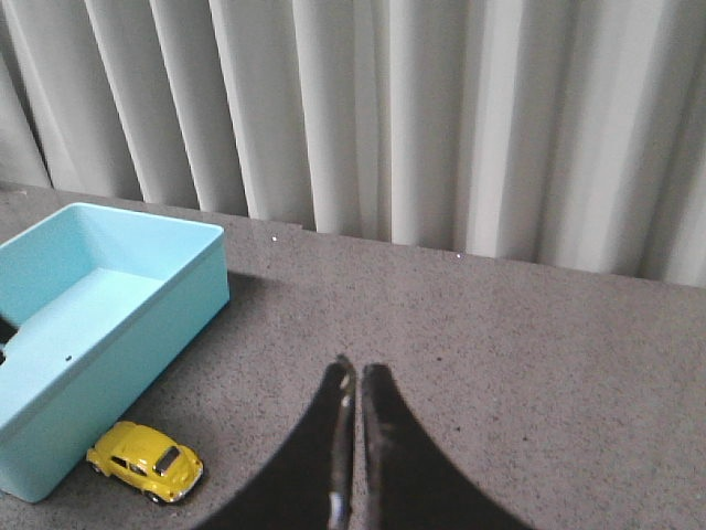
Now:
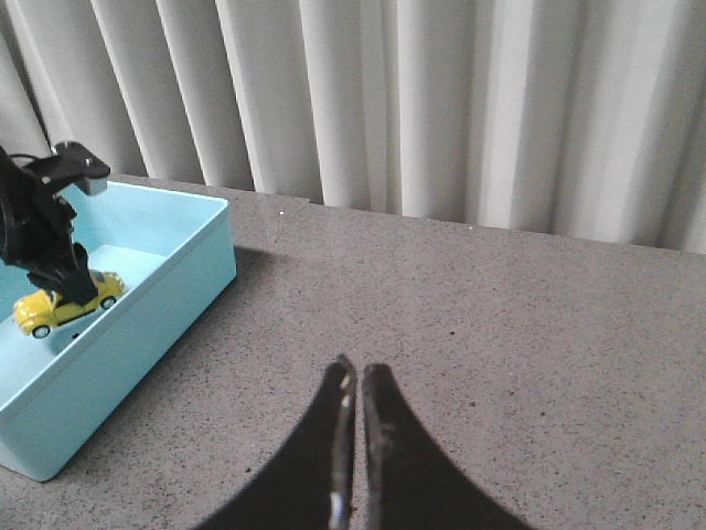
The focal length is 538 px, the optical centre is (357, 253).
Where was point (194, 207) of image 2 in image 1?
[190, 233]
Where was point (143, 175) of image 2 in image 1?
[139, 199]
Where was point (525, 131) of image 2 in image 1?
[510, 165]
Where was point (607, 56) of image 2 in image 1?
[587, 96]
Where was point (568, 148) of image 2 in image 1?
[551, 181]
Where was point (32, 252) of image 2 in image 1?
moved
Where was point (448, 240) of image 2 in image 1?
[436, 267]
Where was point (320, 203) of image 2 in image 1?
[312, 230]
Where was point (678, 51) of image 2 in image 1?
[654, 92]
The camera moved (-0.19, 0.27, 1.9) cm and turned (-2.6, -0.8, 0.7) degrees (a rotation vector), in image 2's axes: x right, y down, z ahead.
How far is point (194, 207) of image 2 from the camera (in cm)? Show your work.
In image 1: (190, 233)
Lens distortion: small
Without the rotation = (190, 233) rotated by (2.6, 0.8, -0.7) degrees = (197, 211)
Parallax in y = 211 - 207 = 4 px, too small to triangulate
Estimated depth ≈ 63.2 cm
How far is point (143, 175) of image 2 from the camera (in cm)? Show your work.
In image 1: (139, 199)
Lens distortion: small
Without the rotation = (139, 199) rotated by (2.6, 0.8, -0.7) degrees = (146, 177)
Parallax in x = 146 - 143 = 3 px, too small to triangulate
Estimated depth ≈ 95.2 cm
